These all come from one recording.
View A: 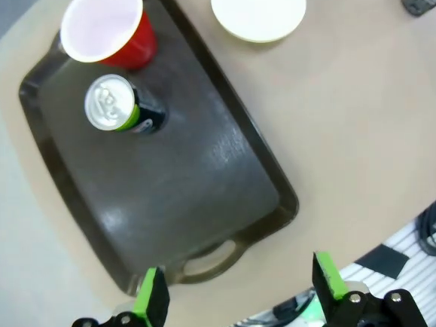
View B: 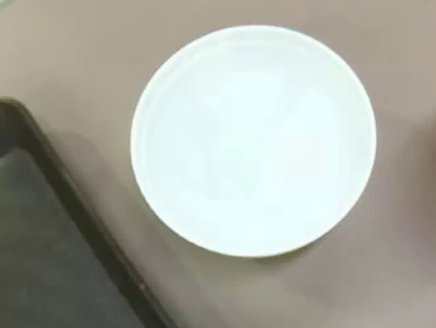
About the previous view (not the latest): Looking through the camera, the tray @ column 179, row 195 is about 34.3 centimetres away.
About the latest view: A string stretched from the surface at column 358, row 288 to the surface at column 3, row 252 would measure 19.0 centimetres.
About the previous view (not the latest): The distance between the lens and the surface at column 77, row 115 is 33.4 centimetres.
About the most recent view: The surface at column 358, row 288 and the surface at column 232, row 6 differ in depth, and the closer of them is the surface at column 358, row 288.
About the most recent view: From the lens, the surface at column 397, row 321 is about 22.7 centimetres away.
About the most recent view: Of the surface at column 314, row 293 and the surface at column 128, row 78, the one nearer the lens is the surface at column 314, row 293.
